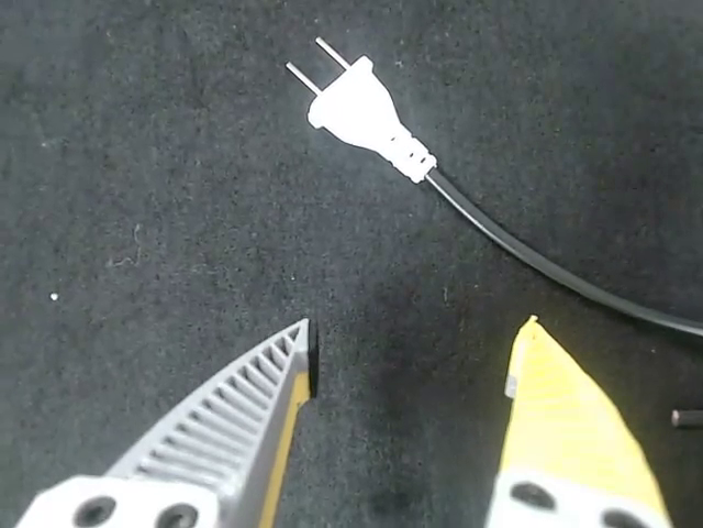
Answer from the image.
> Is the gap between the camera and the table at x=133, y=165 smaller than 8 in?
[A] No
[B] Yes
B
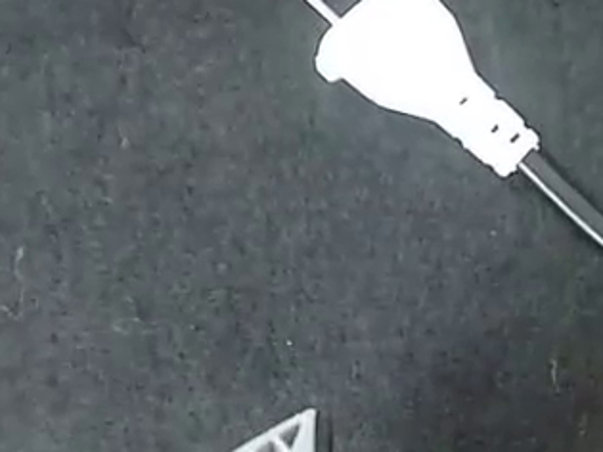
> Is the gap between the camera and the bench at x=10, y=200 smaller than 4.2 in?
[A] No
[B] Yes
A
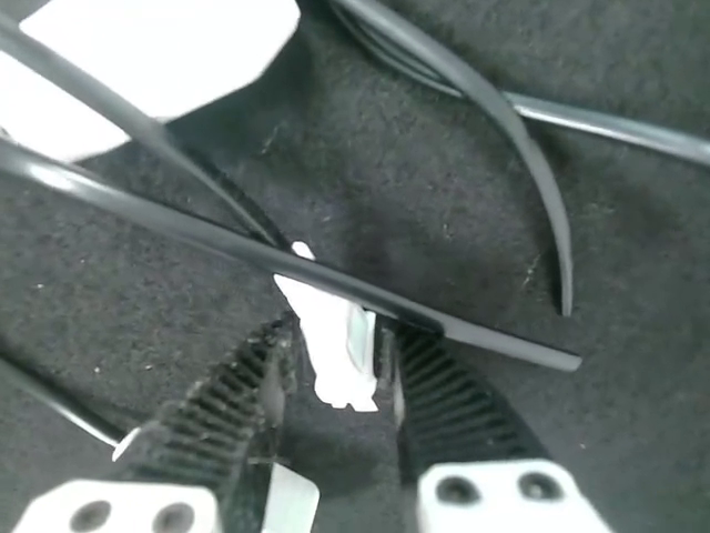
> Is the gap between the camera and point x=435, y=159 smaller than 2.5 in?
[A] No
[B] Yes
A
